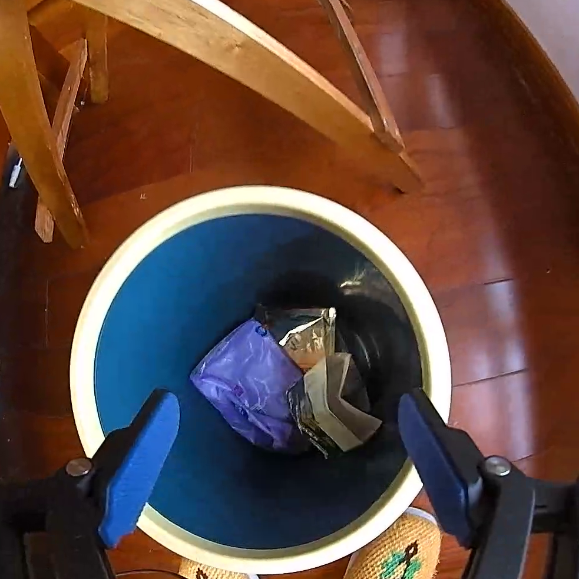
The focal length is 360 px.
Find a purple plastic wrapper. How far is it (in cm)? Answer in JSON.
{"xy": [245, 378], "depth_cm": 38.0}
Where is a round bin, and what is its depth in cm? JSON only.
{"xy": [235, 505], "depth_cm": 26.5}
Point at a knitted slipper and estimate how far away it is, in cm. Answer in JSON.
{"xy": [399, 561], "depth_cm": 33.4}
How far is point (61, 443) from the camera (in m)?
0.500
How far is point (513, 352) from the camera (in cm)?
43.2
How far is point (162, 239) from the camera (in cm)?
25.1
